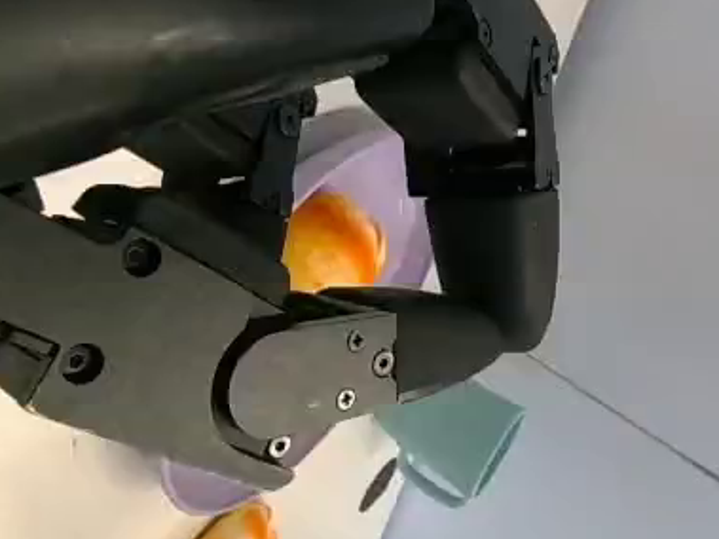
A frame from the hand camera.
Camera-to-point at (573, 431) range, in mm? 645
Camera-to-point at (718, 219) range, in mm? 512
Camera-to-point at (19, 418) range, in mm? 254
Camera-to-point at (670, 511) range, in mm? 610
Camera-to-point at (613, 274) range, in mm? 576
